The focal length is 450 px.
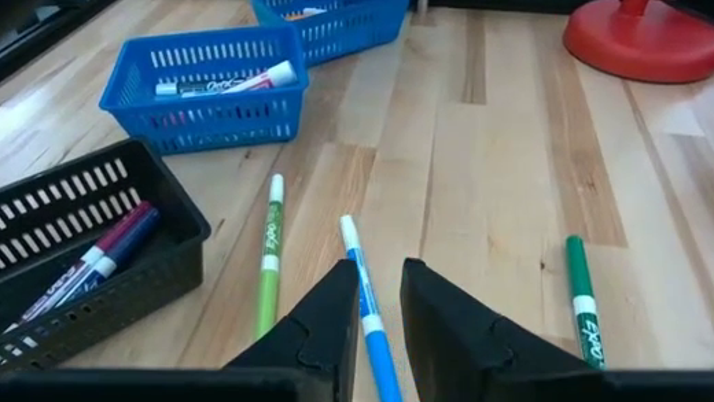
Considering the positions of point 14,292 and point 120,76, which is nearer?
point 14,292

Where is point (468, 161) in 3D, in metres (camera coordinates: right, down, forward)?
(0.088, -0.031, 0.354)

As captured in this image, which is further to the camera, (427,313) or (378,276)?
(378,276)

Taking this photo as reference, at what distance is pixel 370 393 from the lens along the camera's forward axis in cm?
22.6

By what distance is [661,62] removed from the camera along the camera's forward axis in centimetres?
42.4

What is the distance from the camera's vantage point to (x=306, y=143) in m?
0.37

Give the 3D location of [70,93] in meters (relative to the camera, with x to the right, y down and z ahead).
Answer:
(-0.283, -0.106, 0.427)

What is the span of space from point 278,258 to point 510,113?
0.822ft

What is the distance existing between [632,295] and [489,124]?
0.590 feet

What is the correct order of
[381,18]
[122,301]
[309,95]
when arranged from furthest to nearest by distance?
[381,18]
[309,95]
[122,301]

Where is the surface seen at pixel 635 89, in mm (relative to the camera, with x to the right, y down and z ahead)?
(262, -105, 427)

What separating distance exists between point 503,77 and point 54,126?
0.42m

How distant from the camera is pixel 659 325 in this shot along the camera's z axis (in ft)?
0.83

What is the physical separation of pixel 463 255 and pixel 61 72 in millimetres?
452

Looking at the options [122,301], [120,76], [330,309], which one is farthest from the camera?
[120,76]

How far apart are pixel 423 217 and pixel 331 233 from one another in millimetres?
65

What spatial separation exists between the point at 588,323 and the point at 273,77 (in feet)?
0.89

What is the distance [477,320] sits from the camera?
7.4cm

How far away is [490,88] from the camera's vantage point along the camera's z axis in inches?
16.97

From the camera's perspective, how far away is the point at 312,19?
419mm

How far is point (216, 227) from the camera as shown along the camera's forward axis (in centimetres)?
30.4

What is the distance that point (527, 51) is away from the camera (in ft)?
1.58

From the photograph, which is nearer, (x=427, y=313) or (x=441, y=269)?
(x=427, y=313)
